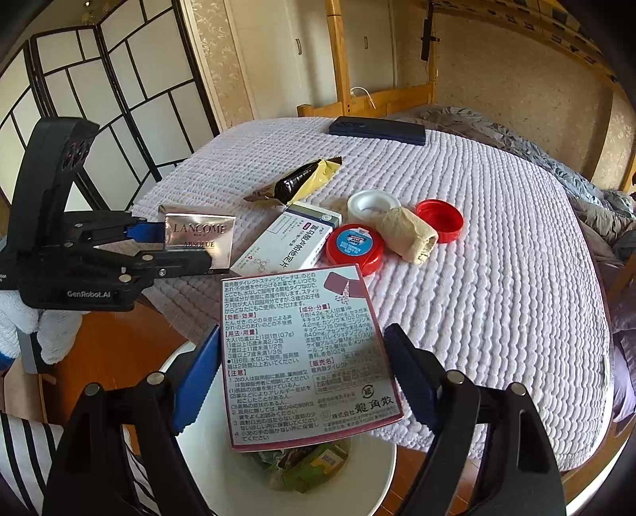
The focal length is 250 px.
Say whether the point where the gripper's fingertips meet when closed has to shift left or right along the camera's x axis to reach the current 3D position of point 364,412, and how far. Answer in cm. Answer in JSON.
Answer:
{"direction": "right", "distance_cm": 2.4}

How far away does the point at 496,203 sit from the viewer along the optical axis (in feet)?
0.724

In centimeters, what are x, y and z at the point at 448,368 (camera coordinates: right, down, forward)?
(9.5, 6.7, 13.3)

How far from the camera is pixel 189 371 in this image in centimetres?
7.7

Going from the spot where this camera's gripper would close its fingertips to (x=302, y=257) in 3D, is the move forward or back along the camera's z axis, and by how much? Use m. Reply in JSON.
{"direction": "forward", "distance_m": 0.057}

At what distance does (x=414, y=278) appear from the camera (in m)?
0.180

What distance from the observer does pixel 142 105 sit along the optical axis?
1.113 metres

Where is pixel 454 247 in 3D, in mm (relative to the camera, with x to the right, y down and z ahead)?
(134, -18, 192)

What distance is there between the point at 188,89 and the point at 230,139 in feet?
3.731

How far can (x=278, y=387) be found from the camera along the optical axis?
0.312 feet

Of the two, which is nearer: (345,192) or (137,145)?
(345,192)

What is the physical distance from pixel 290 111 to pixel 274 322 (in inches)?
70.86

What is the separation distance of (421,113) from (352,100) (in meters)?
0.655

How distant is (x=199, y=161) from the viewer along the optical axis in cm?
38.7

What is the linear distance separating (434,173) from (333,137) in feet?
0.578

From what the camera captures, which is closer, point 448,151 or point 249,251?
point 249,251

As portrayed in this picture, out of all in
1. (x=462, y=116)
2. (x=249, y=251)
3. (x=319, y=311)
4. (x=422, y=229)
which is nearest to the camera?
(x=319, y=311)

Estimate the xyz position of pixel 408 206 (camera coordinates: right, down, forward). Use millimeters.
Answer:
(106, -64, 233)

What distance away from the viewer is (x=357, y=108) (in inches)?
49.06

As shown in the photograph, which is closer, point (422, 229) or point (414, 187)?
point (422, 229)

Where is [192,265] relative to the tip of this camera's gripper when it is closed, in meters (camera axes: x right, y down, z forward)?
(-0.078, -0.038, 0.027)

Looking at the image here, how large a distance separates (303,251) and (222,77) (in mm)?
1473

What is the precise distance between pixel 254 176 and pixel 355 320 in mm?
265

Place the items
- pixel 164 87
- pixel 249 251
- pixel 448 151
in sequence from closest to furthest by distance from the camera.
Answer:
pixel 249 251 → pixel 448 151 → pixel 164 87

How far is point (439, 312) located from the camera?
0.523 ft

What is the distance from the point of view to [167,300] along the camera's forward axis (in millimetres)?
202

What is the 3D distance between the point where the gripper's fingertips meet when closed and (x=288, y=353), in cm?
2.6
